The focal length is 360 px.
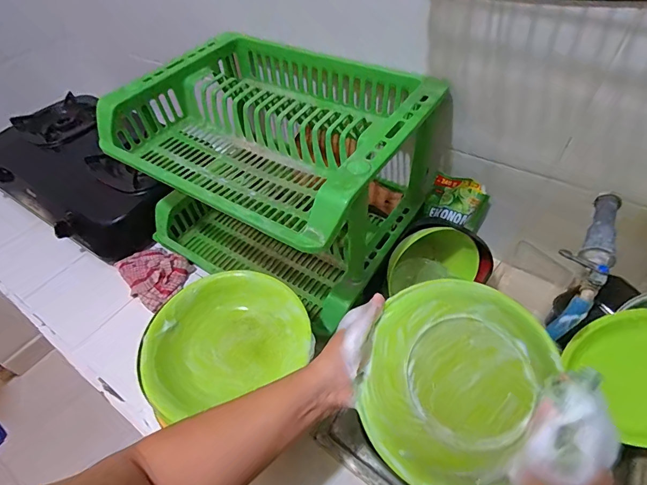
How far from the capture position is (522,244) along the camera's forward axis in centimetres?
70.6

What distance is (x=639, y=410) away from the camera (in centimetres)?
47.2

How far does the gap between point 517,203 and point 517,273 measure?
0.454ft

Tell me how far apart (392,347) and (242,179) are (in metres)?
0.36

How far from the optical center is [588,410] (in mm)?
323

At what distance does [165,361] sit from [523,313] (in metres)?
0.45

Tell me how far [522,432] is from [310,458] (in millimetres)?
309

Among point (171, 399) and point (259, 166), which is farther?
point (259, 166)

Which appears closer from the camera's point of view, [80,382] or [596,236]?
[596,236]

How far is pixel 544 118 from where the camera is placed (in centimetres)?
53.3

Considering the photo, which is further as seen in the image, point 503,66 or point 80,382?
point 80,382

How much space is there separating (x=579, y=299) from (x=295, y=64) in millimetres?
610

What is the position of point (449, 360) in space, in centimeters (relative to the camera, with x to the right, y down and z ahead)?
(12.7, 12.0, 36.7)

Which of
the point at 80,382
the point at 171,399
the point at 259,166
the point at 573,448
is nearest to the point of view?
the point at 573,448

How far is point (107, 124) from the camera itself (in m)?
0.59

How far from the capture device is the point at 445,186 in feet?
2.16

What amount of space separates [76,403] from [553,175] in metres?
1.94

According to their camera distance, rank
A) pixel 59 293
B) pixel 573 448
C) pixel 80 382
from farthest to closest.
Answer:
pixel 80 382
pixel 59 293
pixel 573 448

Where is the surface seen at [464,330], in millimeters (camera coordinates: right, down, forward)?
(146, 92, 377)

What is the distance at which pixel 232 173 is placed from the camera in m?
0.60

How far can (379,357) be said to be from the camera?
15.37 inches

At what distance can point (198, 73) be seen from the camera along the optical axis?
2.237 feet

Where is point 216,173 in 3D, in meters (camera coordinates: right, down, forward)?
(-0.177, -0.115, 0.600)
